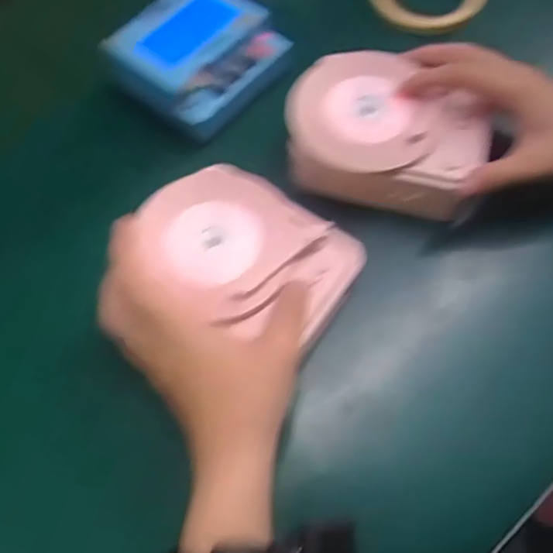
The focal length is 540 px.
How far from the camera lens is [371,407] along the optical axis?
420mm

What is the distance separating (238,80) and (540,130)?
0.698ft

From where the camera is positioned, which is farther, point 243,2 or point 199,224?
point 243,2

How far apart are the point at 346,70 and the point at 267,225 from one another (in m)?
0.130

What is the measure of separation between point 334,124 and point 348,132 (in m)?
0.011

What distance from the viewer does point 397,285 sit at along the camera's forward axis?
401 mm

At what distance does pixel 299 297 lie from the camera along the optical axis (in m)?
0.314

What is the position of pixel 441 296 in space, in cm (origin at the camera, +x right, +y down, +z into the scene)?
(12.3, 1.5, 39.9)

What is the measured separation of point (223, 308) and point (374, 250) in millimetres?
143

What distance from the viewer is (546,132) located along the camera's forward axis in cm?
33.2

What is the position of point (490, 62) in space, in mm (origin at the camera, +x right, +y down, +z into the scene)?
(138, -138, 347)

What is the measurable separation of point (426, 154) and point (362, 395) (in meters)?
0.187

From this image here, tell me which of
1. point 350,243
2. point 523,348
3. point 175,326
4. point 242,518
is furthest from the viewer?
point 523,348

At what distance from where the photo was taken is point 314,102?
363mm

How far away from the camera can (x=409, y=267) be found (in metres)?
0.394

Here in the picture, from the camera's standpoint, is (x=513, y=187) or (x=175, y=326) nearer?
(x=175, y=326)

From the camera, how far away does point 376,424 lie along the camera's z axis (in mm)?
420

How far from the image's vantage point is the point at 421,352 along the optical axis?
0.414 m

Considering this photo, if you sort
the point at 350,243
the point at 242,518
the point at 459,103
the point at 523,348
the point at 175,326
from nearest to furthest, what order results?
the point at 242,518
the point at 175,326
the point at 350,243
the point at 459,103
the point at 523,348

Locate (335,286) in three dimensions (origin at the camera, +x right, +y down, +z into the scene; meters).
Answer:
(0.035, 0.006, 0.321)

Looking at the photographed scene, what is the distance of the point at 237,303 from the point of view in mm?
309

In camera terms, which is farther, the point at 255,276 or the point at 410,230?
the point at 410,230

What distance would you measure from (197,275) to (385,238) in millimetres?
151
